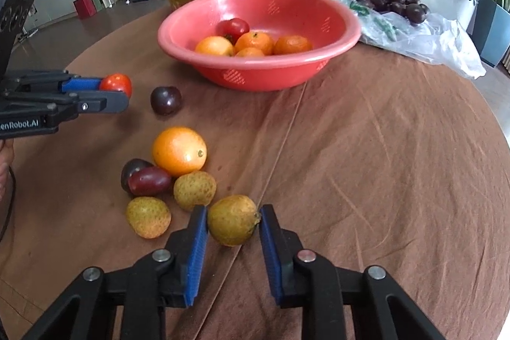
To get rid of the dark fruit at x=166, y=99 with a single half-width crop, which side should I cut away, left or right?
=> left
Scanning this photo from top to bottom, which of the yellowish fruit at x=234, y=215 or the orange at x=179, y=149 do you reach last?
=> the yellowish fruit
Suppose the image is a map with north at the bottom. Is the orange at x=179, y=149 north of the yellowish fruit at x=234, y=215?
=> no
Would a depth camera at this viewpoint give the dark fruit at x=166, y=99 a lesser depth reading than the yellowish fruit at x=234, y=215?
=> no
